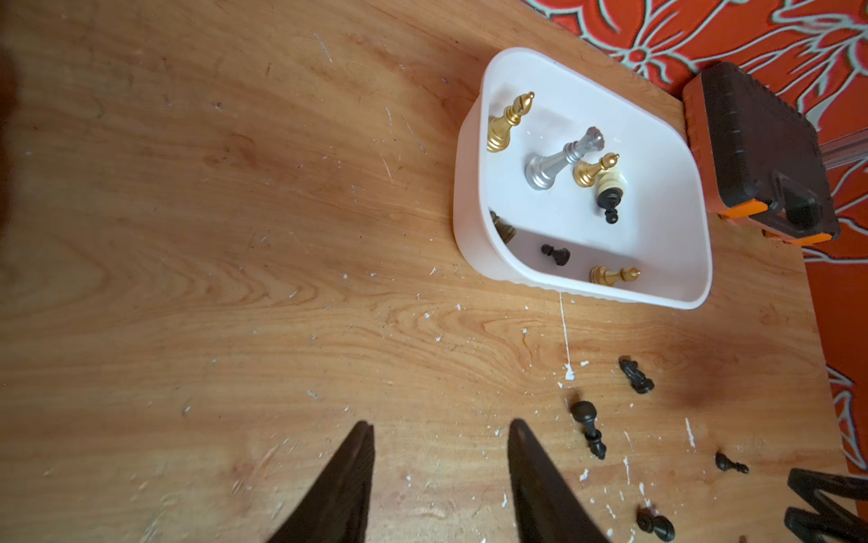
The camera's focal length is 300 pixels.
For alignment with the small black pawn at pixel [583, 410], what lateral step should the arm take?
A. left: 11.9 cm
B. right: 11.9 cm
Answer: B
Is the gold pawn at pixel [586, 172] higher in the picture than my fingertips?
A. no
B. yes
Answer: B
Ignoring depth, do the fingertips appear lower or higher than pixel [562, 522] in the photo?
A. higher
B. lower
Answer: A
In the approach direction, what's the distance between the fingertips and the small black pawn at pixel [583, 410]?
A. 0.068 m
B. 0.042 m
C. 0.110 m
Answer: C
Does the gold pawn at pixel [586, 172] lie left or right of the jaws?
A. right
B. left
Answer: A
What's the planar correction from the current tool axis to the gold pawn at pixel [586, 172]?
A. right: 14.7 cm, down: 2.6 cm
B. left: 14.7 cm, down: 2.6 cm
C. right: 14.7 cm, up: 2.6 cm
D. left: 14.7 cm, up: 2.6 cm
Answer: C
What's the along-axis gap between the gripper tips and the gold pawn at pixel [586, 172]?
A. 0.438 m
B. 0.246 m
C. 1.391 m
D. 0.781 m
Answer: B
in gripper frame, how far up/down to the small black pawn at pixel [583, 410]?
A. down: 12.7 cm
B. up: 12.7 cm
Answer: A
